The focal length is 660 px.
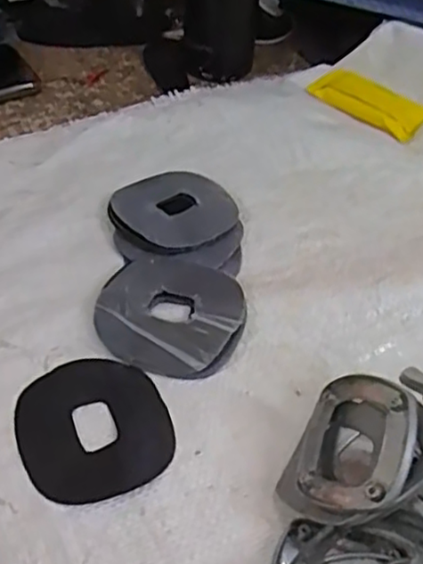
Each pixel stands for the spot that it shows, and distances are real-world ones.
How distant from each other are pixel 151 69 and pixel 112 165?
164mm

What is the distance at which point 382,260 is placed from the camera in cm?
44.0

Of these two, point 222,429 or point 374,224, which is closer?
point 222,429

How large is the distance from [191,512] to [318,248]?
20.8 cm

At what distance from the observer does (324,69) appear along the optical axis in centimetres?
61.7

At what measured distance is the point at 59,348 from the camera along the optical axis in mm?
375

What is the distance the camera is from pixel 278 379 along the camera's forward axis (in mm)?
378

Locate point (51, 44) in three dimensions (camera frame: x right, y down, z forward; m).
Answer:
(-0.154, -0.228, 0.632)

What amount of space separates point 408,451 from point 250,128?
32.8 cm

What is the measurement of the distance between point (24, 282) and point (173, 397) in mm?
124

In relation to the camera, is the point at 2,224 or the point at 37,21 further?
the point at 37,21

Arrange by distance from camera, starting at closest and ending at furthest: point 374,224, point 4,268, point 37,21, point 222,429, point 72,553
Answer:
1. point 72,553
2. point 222,429
3. point 4,268
4. point 374,224
5. point 37,21

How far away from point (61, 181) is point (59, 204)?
0.088ft

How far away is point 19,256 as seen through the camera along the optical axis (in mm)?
427

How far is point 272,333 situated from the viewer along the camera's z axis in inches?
15.60

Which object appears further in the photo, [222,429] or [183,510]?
[222,429]

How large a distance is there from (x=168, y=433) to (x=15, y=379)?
8.9cm

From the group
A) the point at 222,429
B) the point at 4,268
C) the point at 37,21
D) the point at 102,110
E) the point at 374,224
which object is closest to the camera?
the point at 222,429

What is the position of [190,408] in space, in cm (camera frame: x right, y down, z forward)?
(-1.2, 6.8, 36.0)

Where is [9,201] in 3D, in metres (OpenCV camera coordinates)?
(-0.142, -0.056, 0.460)

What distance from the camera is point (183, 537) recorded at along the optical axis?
12.24 inches

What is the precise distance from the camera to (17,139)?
514 millimetres

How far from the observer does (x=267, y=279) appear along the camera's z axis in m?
0.429
